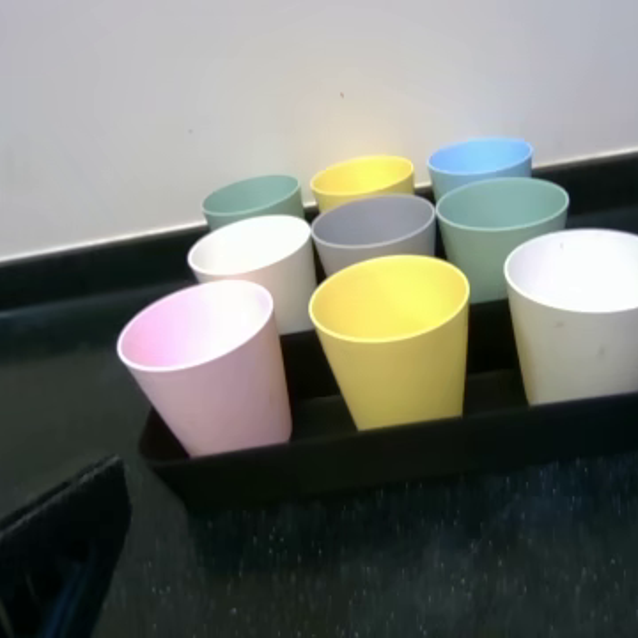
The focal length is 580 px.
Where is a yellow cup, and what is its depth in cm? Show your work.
Location: (389, 309)
Edge pixels: (383, 257), (407, 421)
Apparent size = √((407 - 383)² + (421 - 257)²) = 166 px
Real size ≈ 9.0 cm
Distance = focal length · real size / apparent size = 580 · 9.0 / 166 = 31.4 cm
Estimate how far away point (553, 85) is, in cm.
48.2
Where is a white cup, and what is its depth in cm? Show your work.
Location: (592, 275)
Edge pixels: (586, 230), (607, 393)
Apparent size = √((607 - 586)² + (393 - 230)²) = 164 px
Real size ≈ 8.5 cm
Distance = focal length · real size / apparent size = 580 · 8.5 / 164 = 30.1 cm
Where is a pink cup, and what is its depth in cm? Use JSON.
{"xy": [199, 342], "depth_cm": 31.8}
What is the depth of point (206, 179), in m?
0.508
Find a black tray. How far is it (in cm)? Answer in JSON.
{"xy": [507, 435], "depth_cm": 27.5}
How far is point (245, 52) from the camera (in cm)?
45.6
